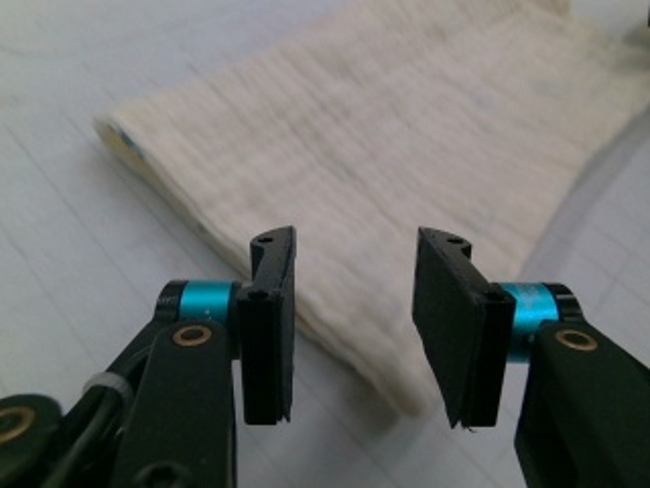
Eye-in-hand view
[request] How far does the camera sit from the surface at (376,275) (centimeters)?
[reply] 15.3 centimeters
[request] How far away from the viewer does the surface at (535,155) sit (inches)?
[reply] 8.3 inches
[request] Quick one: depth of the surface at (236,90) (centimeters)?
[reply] 19.8 centimeters
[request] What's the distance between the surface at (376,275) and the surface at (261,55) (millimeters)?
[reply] 131 millimeters
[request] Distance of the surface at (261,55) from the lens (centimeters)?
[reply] 21.6 centimeters
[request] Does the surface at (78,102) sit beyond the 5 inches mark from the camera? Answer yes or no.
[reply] yes
